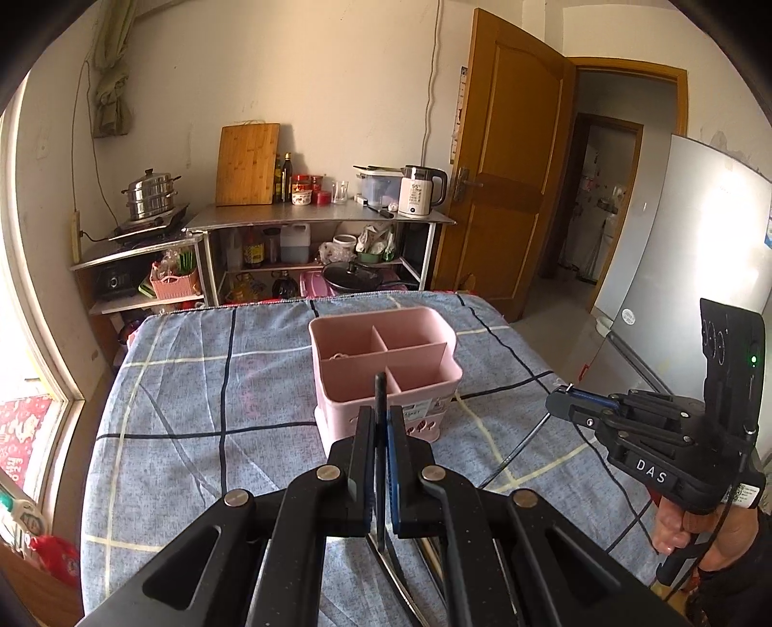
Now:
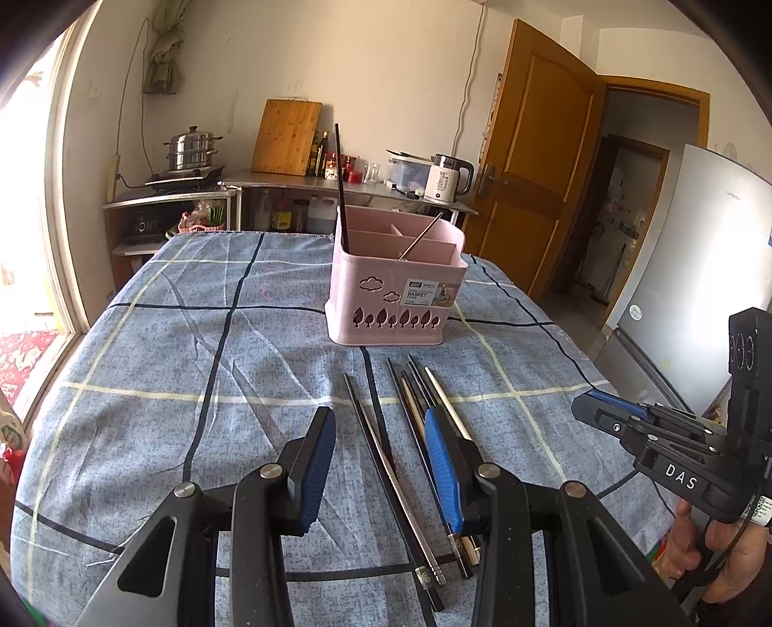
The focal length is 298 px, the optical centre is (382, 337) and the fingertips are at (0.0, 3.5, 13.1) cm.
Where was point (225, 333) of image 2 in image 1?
[223, 470]
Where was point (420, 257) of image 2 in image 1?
[409, 370]
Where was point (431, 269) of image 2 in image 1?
[422, 392]
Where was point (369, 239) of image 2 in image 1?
[351, 366]
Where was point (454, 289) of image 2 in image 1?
[448, 399]
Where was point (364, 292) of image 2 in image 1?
[354, 425]
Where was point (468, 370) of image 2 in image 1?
[467, 468]
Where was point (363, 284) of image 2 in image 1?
[352, 421]
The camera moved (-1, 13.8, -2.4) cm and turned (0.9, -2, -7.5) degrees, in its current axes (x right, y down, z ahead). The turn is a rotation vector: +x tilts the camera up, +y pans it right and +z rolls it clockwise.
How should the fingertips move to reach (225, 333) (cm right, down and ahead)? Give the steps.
Match in image 1: (223, 470)
Lens distortion: too large to triangulate
Depth ≈ 31.0 cm
Right of the camera ≈ -18.2 cm
Down from the camera ≈ -0.4 cm
From the fingertips = (right, down, depth) − fingertips = (-18.2, -0.4, 31.0) − (0.0, 3.5, 13.1) = (-18.2, -3.9, 17.9) cm
Between the fingers? no
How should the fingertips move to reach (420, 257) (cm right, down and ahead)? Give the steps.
Match in image 1: (409, 370)
Lens distortion: small
Corrected for the turn = (409, 370) rotated by (-0.9, 2, 7.5) degrees = (415, 379)
Shift in y = 379 − 257 = 122 px
Pixels from centre = 379 − 337 = 42 px
Depth = (focal length × move down − pixels from centre × move ahead) / shift = (298 × 13.8 − 42 × (-2.4)) / 122 = (4112.4 − (-100.8)) / 122 = 4213.2 / 122 = 34.5 cm
Right of the camera ≈ 4.5 cm
Down from the camera ≈ -9.6 cm
From the fingertips = (right, down, depth) − fingertips = (4.5, -9.6, 34.5) − (0.0, 3.5, 13.1) = (4.5, -13.1, 21.4) cm
Between the fingers? no
